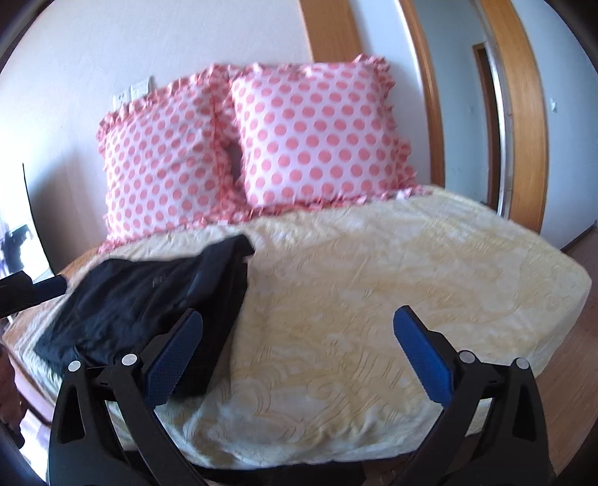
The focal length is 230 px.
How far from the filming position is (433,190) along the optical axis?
0.499 metres

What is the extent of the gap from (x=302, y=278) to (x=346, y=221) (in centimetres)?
17.7

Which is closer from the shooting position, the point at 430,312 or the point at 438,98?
the point at 430,312

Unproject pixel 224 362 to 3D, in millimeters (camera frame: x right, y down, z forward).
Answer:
(-62, 100, 168)

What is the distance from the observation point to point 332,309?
0.693 feet

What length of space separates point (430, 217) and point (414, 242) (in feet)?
0.350

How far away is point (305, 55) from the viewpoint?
510mm

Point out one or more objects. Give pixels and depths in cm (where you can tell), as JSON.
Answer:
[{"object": "dark navy pants", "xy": [145, 307]}, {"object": "cream bedspread", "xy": [374, 284], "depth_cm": 23.5}]

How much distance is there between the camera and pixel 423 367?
0.070 metres

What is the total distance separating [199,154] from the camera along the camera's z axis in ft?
1.673

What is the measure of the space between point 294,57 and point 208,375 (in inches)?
29.12

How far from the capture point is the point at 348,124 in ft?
1.493

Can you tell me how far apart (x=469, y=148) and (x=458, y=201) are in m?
2.460

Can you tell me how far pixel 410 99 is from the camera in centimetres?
57.0

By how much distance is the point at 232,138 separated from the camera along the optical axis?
1.828 feet

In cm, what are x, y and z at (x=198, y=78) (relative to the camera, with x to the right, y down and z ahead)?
(-29.2, -47.7, 49.8)

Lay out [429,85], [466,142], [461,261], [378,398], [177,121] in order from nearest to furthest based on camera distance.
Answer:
[378,398]
[461,261]
[177,121]
[429,85]
[466,142]

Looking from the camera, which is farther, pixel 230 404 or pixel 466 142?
pixel 466 142
